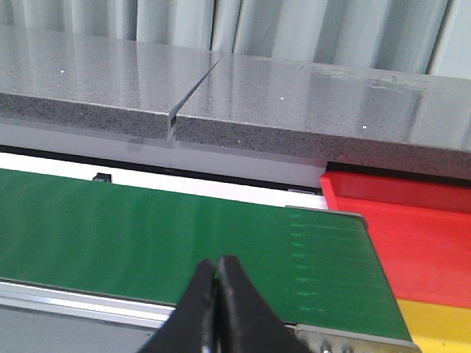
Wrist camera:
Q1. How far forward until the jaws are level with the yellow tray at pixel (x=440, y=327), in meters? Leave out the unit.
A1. 0.174

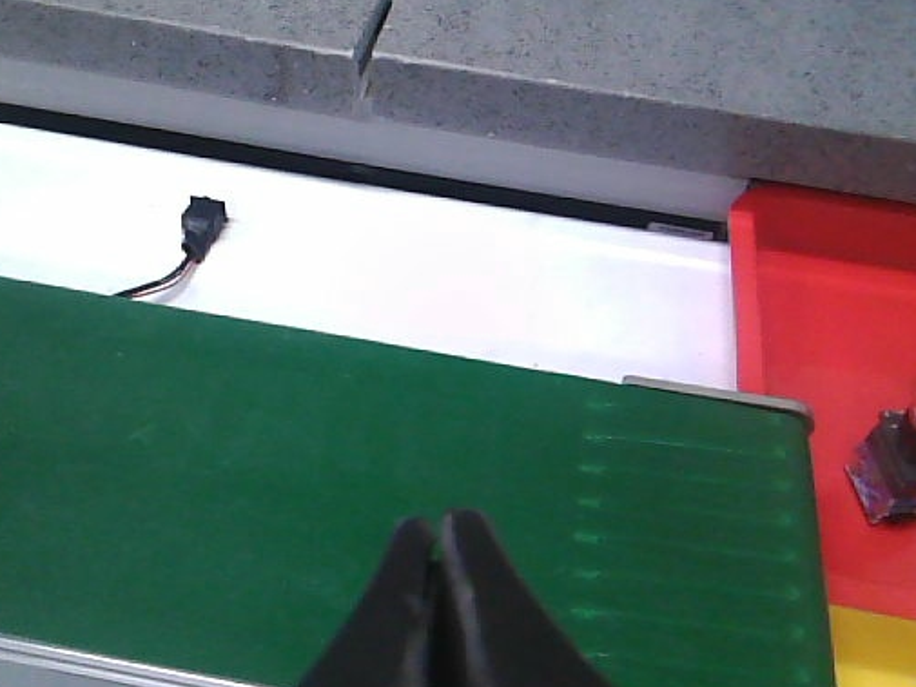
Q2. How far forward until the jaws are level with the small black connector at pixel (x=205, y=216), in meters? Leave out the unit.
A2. 0.399

